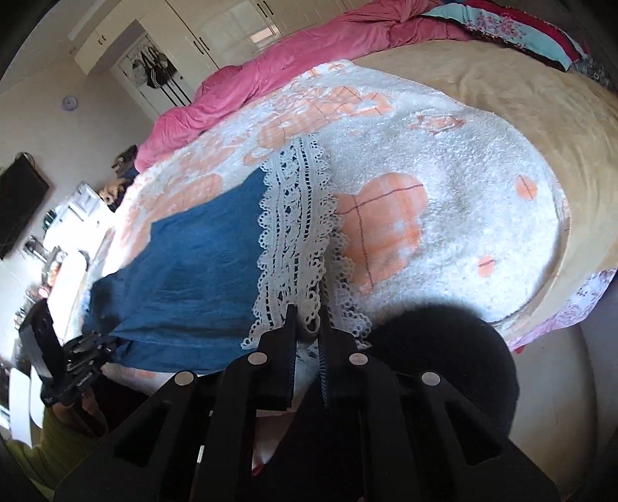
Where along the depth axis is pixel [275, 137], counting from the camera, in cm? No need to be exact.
37
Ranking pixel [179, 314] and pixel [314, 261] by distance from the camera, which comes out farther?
pixel [179, 314]
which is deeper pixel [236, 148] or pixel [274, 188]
pixel [236, 148]
